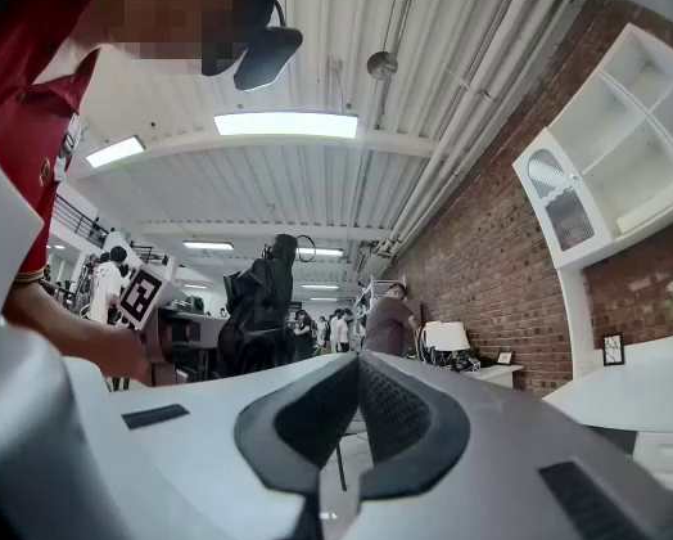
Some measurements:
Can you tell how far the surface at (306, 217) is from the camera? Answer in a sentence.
In this image, the depth of the surface at (306, 217) is roughly 2.93 m.
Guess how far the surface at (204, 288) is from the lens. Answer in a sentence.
The camera is separated from the surface at (204, 288) by 3.98 m.
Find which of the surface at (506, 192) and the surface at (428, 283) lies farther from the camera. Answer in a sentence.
Between the surface at (506, 192) and the surface at (428, 283), the one lying at greater depth is the surface at (428, 283).
